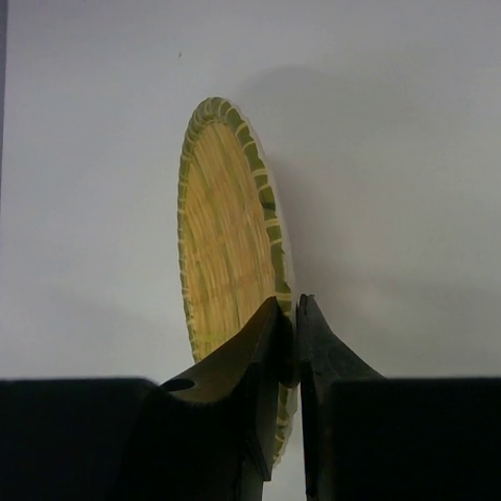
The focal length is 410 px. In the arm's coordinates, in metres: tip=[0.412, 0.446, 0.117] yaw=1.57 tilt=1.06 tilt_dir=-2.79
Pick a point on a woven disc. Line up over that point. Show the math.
Woven disc: at (225, 245)
Going straight down, the gripper lands at: (371, 300)
Gap right in the picture ≈ -0.052 m
Gap up in the picture ≈ 0.027 m
Picture right, in the arm's axes = (cos(yaw), sin(yaw)) = (cos(1.57), sin(1.57)) = (0.001, 1.000)
Picture up, in the arm's axes = (-sin(yaw), cos(yaw)) = (-1.000, 0.001)
Move = gap right × picture right + gap up × picture up = -0.052 × (0.001, 1.000) + 0.027 × (-1.000, 0.001) = (-0.027, -0.052) m
New position = tip + move = (0.412, 0.446) + (-0.027, -0.052) = (0.385, 0.394) m
Length of the move = √((-0.027)² + (-0.052)²) = 0.059 m
Already lined up (within 0.02 m)? 0.059 ≥ 0.02, so no
